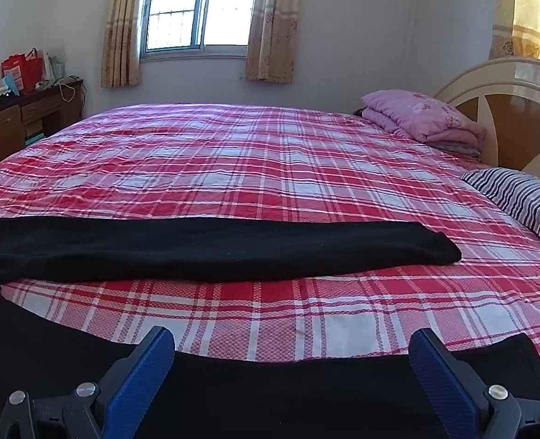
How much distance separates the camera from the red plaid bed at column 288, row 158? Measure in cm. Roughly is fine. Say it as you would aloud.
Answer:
Sixty-five centimetres
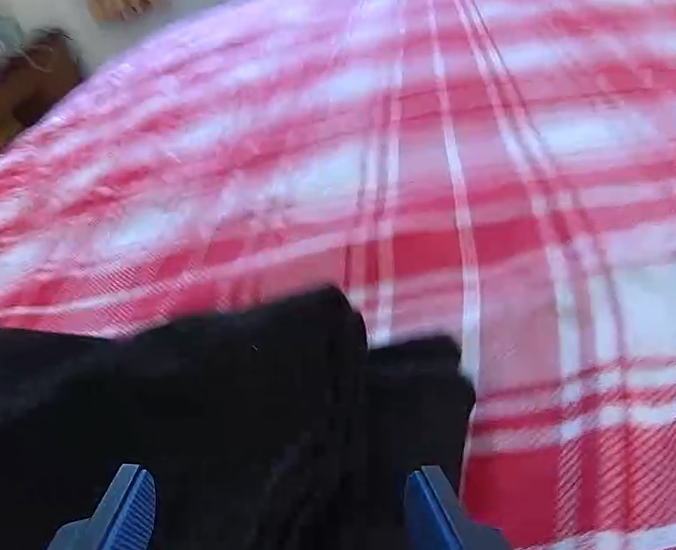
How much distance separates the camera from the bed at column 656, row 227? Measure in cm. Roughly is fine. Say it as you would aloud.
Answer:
Nineteen centimetres
